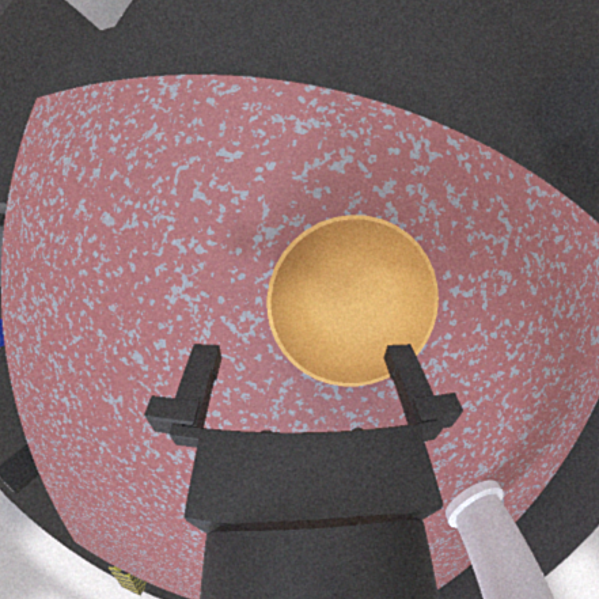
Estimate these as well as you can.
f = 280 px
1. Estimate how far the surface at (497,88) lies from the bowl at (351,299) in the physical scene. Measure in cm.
Close to 130.8 cm.
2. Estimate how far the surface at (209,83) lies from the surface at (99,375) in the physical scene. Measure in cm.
Close to 34.0 cm.
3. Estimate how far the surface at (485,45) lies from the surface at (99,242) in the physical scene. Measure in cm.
Close to 160.0 cm.
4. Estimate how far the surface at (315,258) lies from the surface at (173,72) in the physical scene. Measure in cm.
Close to 118.5 cm.
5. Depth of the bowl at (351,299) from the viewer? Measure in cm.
That's 22.7 cm.
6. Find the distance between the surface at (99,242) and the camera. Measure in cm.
That's 23.3 cm.
